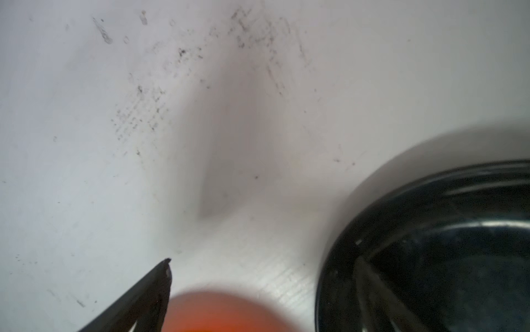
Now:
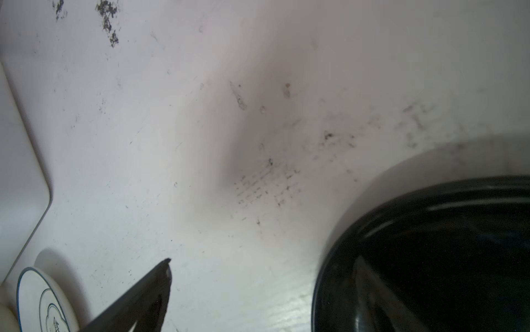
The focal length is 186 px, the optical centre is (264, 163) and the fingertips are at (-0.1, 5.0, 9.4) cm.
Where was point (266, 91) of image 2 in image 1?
[126, 21]
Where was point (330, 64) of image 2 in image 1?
out of view
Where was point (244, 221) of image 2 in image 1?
[126, 156]
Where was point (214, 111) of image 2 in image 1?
[82, 51]
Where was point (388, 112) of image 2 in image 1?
[221, 20]
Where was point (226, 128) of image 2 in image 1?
[96, 66]
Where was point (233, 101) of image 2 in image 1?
[98, 37]
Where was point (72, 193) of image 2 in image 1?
out of view
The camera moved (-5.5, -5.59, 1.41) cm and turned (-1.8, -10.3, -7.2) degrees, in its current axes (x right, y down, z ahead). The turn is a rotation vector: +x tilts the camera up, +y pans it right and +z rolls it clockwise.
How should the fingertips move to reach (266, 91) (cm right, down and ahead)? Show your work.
Match in image 1: (126, 21)
Lens distortion: small
Without the rotation = (126, 21) rotated by (1.8, 10.3, 7.2) degrees = (186, 13)
Disparity in x = 186 - 266 = -80 px
Pixels from centre = 186 - 264 = -78 px
Depth = (focal length · move right - pixels from centre · move ahead) / disparity = (186 · (-5.5) - (-78) · 1.41) / (-80) = (-1023 - (-109.98)) / (-80) = -913.02 / (-80) = 11.4 cm
Right of the camera ≈ 0.1 cm
Down from the camera ≈ -4.1 cm
From the fingertips = (right, down, depth) - fingertips = (0.1, -4.1, 11.4) - (-0.1, 5.0, 9.4) = (0.2, -9.1, 2.0) cm
If I closed now, would that point be between the fingertips? no
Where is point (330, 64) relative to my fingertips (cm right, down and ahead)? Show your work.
Match in image 1: out of view, so can't triangulate
Depth by eye ≈ 9.8 cm
Right of the camera ≈ 3.5 cm
Down from the camera ≈ -4.9 cm
From the fingertips = (right, down, depth) - fingertips = (3.5, -4.9, 9.8) - (-0.1, 5.0, 9.4) = (3.6, -9.9, 0.4) cm
If I closed now, would that point be between the fingertips? no
